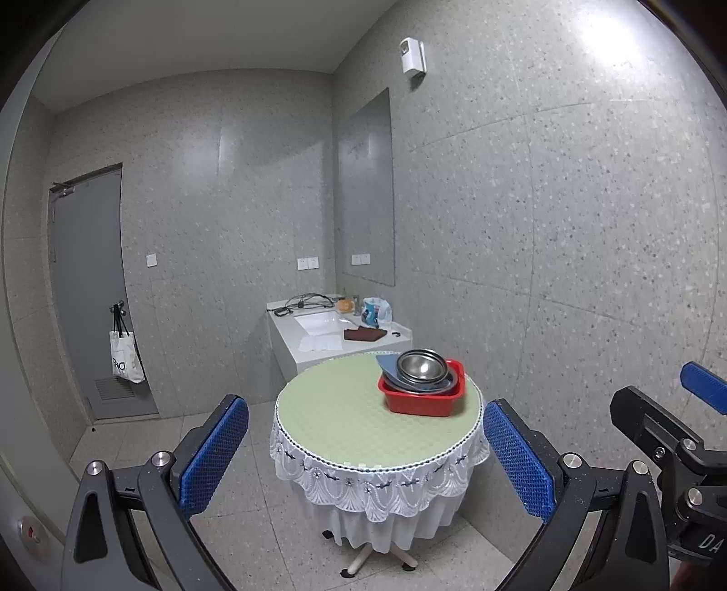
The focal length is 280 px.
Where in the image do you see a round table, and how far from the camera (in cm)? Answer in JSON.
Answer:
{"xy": [336, 418], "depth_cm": 67.8}

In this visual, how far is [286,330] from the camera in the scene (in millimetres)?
1570

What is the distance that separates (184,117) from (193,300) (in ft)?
4.742

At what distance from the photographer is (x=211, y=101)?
144.1cm

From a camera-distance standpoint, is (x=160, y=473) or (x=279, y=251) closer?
(x=160, y=473)

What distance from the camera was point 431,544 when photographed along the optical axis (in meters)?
0.986

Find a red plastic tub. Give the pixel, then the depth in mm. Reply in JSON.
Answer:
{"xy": [425, 400], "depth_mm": 646}

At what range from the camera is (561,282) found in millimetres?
647

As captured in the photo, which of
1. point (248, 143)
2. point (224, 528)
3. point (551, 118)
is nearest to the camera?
point (551, 118)

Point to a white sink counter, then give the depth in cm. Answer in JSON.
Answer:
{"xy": [336, 336], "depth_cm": 145.9}

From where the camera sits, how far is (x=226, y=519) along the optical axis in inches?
42.28

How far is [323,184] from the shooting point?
202.1cm

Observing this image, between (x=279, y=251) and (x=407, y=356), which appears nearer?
(x=407, y=356)

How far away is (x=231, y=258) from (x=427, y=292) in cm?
144.3

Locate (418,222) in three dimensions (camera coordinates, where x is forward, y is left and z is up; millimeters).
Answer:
(1205, -232, 410)

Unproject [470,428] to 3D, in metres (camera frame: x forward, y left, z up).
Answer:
(0.604, -0.249, -0.274)

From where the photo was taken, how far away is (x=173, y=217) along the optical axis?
5.244 feet

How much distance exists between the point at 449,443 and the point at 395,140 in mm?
1343

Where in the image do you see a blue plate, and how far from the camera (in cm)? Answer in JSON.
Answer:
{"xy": [388, 361], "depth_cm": 72.6}

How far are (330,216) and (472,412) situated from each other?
1.863 metres

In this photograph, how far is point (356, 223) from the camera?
179.7 cm

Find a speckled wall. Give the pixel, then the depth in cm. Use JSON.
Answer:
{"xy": [568, 273], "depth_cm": 62.2}

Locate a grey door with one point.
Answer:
(86, 291)
